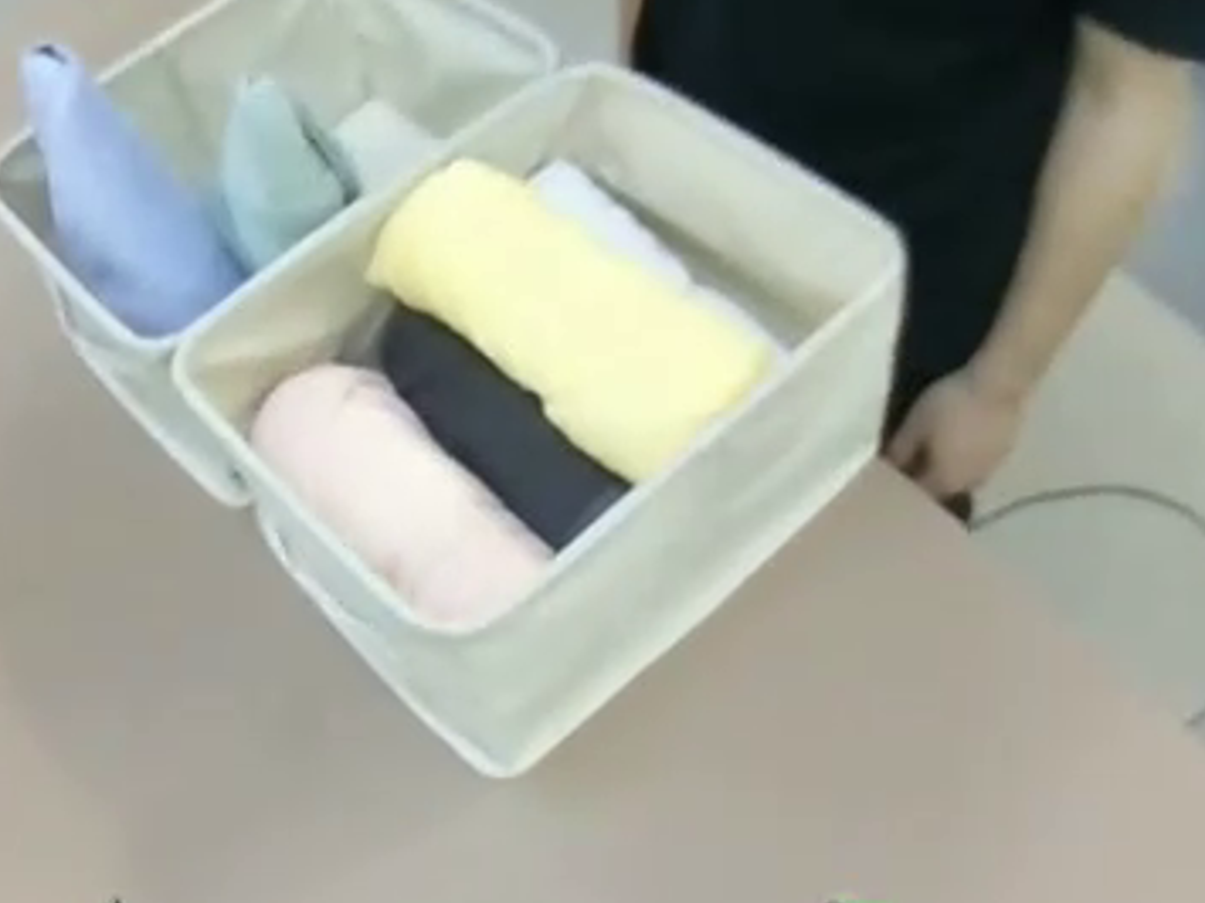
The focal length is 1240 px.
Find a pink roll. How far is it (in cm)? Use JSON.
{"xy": [341, 439], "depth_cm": 59.1}
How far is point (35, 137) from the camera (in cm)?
63.1
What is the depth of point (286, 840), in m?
0.589
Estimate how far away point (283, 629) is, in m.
0.641
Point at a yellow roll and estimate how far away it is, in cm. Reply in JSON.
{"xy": [629, 368], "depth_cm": 51.4}
